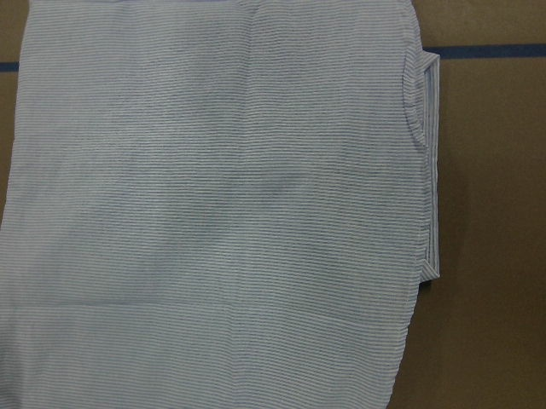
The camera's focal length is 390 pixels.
Input: Work out how far the point at 352,294 is from the camera's viewpoint.
[a] 584 mm [b] 285 mm [c] 1194 mm
Output: [b]
Input: Give me the depth of the point at 285,255.
[a] 176 mm [b] 299 mm
Output: [b]
Input: does the point at 190,30 exceed 500 mm in distance from the camera
[a] No [b] Yes
Output: [a]
Input: Could you tell me how far apart the point at 141,346 and the point at 467,201 really are?
[a] 59 mm [b] 275 mm [c] 592 mm [d] 127 mm
Output: [b]
Input: Let me know the depth of the point at 467,201.
[a] 511 mm [b] 283 mm
Output: [b]
